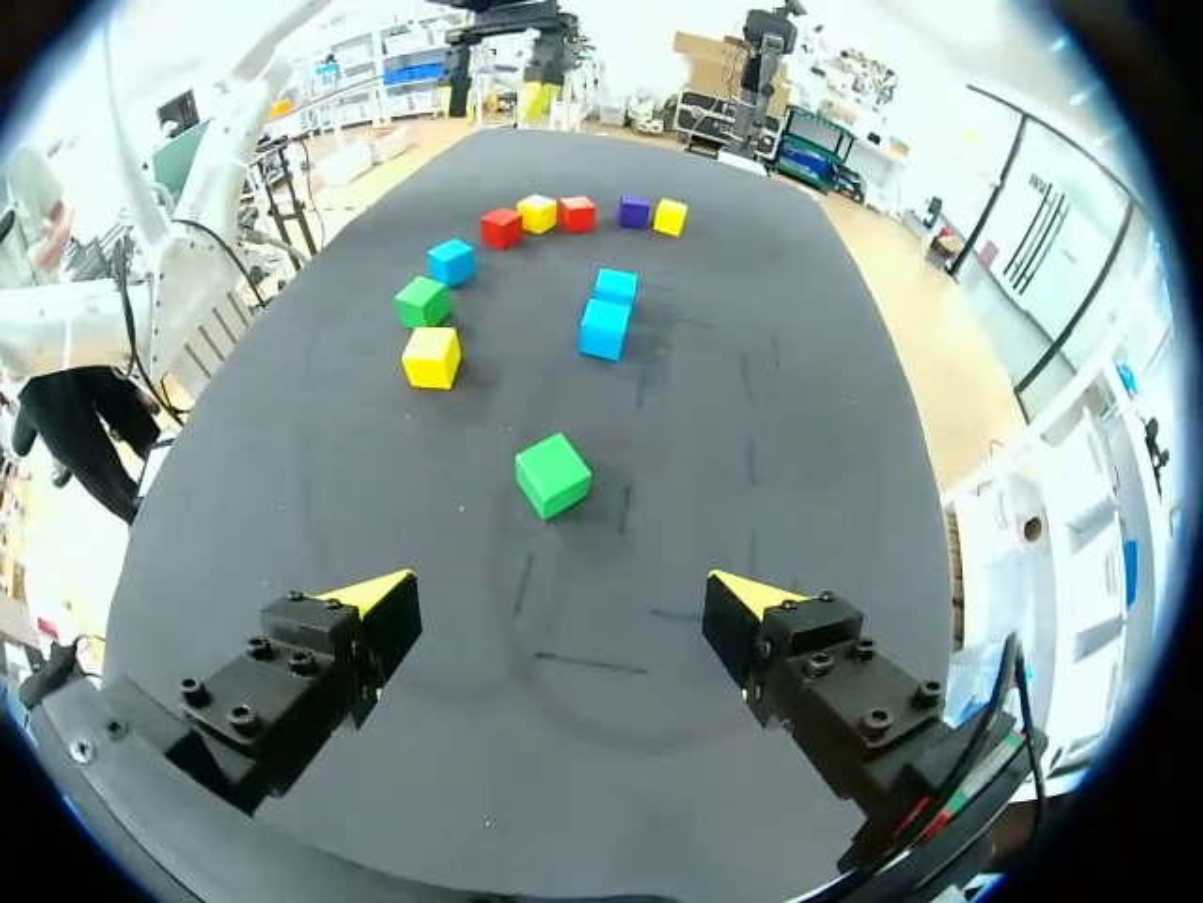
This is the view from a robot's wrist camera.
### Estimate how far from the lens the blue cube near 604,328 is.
265mm

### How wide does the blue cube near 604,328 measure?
31mm

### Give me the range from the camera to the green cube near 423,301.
267mm

